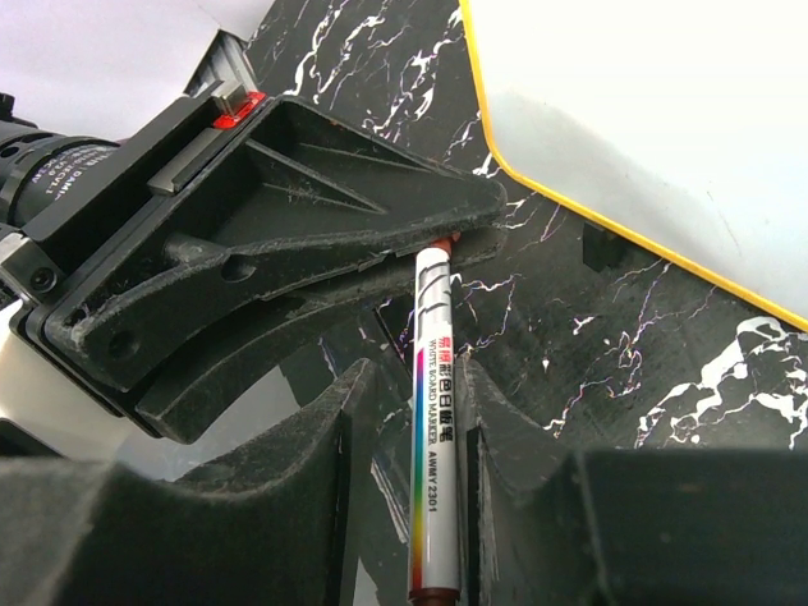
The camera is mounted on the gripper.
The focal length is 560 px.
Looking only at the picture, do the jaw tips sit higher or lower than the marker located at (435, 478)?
higher

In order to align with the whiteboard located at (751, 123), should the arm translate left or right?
right

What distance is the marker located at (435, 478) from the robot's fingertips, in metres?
0.04 m

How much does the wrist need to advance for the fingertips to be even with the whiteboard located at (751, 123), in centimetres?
10 cm

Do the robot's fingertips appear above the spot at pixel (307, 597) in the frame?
yes

